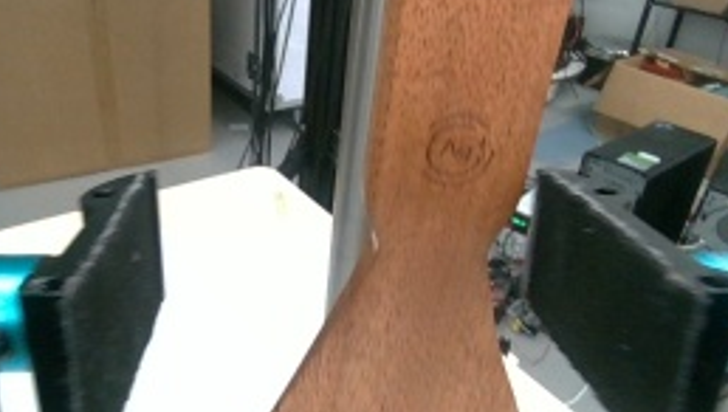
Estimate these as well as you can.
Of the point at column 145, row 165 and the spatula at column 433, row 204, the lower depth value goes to the spatula at column 433, row 204.
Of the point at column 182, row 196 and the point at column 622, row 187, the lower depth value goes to the point at column 182, row 196.
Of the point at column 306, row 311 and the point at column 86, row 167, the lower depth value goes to the point at column 306, row 311.
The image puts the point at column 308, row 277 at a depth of 57.1 centimetres.
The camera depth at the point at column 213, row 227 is 62.5 centimetres.
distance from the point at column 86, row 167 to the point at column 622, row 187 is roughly 158.6 centimetres
